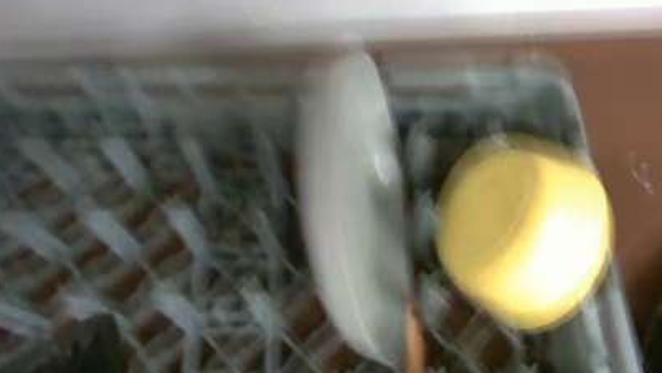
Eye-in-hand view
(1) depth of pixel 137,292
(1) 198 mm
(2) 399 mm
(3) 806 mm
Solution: (2)
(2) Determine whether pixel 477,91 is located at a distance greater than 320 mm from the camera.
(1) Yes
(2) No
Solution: (1)
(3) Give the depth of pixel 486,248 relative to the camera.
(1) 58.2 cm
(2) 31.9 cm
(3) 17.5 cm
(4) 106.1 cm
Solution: (2)
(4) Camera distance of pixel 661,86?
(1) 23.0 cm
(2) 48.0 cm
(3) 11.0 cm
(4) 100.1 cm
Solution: (2)
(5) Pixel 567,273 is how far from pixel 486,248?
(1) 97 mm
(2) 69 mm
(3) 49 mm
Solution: (3)
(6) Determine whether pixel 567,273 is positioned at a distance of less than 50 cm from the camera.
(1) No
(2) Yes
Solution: (2)
